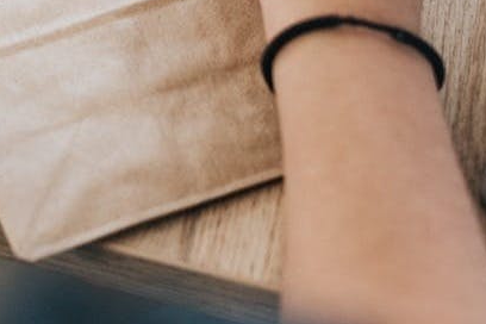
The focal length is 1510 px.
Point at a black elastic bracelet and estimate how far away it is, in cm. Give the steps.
Location: (348, 20)
Edges: (269, 42), (441, 56)
Apparent span = √((441 − 269)² + (56 − 42)²) = 173 px
True span ≈ 6.1 cm
Distance = focal length × true span ÷ apparent span = 1510 × 6.1 ÷ 173 = 53.2 cm
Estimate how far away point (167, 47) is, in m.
0.569
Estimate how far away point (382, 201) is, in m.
0.506
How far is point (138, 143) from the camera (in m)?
0.550
